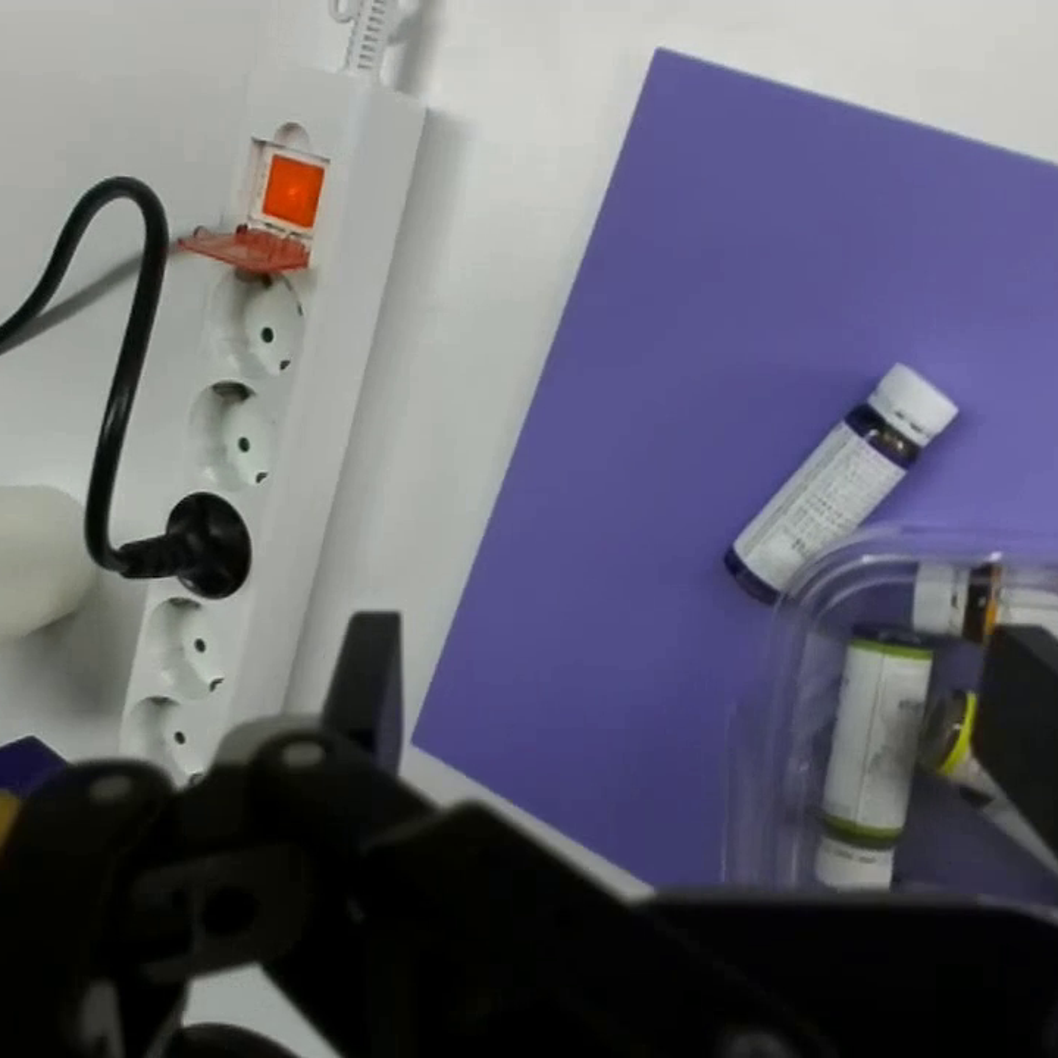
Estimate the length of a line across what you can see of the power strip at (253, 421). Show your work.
True size ~ 5.9 cm
Endpoints: (190, 406), (345, 443)
Apparent size = sqrt((345 - 190)**2 + (443 - 406)**2) = 159 px
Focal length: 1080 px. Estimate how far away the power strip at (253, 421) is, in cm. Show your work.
Distance = focal length * true size / apparent size = 1080 * 5.9 / 159 = 40.1 cm
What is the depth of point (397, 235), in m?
0.397
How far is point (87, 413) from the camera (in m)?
0.477
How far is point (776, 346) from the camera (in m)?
0.342
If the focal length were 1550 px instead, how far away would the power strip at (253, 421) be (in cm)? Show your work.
Distance = focal length * true size / apparent size = 1550 * 5.9 / 159 = 57.5 cm
